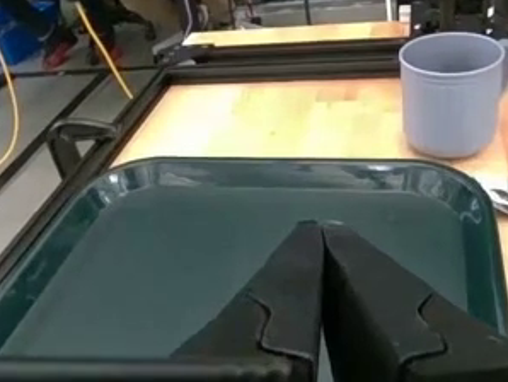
Input: Looking at this image, is the pale grey mug too wide for a gripper whose fingers open to 4 centimeters?
A. No B. Yes
Output: B
Input: To put the dark green tray at 169,229 where the pale grey mug is, should it go right or left in the photo?
A. left B. right
Output: B
Input: On screen, relative to the dark green tray at 169,229, is the pale grey mug up or down?
A. down B. up
Output: B
